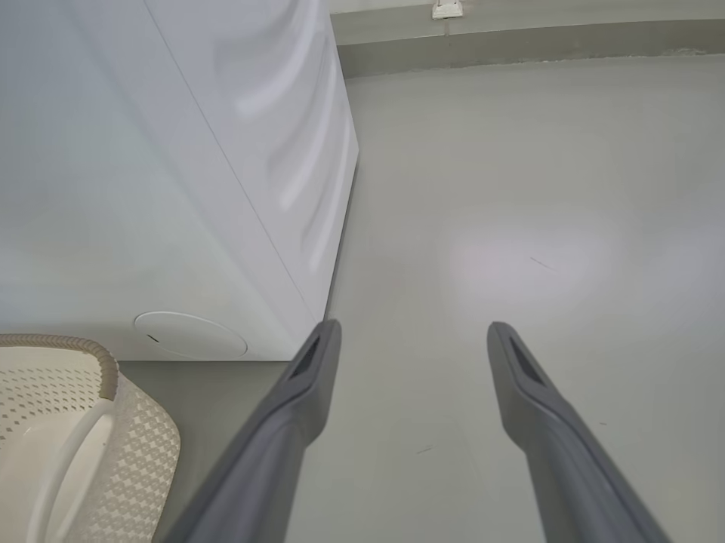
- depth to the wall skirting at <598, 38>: 708 millimetres
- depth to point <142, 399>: 348 millimetres
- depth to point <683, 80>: 630 millimetres
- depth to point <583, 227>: 461 millimetres
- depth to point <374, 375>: 400 millimetres
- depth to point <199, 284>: 308 millimetres
